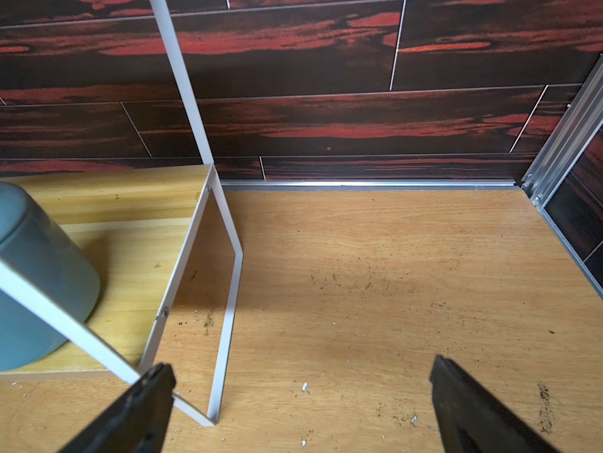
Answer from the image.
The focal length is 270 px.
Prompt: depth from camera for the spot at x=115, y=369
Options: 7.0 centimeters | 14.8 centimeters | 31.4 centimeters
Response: 14.8 centimeters

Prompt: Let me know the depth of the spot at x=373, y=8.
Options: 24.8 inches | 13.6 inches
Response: 13.6 inches

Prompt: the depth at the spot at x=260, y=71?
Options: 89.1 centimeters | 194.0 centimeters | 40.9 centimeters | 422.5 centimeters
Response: 40.9 centimeters

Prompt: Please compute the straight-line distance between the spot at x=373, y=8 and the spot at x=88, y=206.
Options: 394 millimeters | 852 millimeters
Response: 394 millimeters

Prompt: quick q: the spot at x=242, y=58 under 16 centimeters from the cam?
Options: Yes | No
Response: No

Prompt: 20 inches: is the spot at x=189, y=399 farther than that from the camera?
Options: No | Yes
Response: No

